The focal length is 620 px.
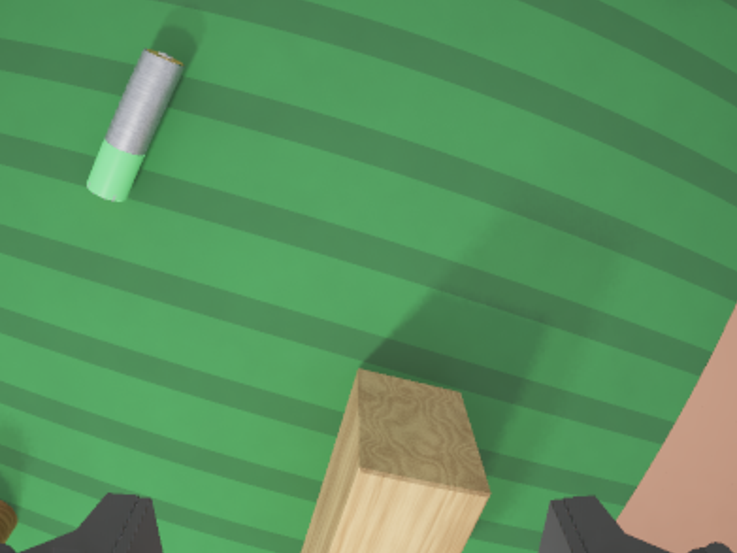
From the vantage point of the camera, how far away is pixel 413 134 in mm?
280

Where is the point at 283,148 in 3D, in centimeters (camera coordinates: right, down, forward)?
(-3.9, -6.0, 28.0)

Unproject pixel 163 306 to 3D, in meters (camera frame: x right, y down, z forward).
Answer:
(-0.105, 0.015, 0.303)

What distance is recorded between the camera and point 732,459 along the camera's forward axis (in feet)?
3.771

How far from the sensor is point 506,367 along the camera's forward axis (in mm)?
317

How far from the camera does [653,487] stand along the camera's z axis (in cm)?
116.2

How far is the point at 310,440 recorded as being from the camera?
1.079ft

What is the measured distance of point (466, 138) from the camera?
281 mm

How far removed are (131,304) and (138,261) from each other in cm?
2.4

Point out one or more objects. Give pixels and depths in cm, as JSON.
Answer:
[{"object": "block", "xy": [383, 531], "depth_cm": 24.1}, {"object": "battery", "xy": [134, 125], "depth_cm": 25.4}]

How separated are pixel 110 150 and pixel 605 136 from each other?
23.3 centimetres

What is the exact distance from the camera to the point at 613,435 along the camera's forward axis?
1.093ft

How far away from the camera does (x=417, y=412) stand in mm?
287
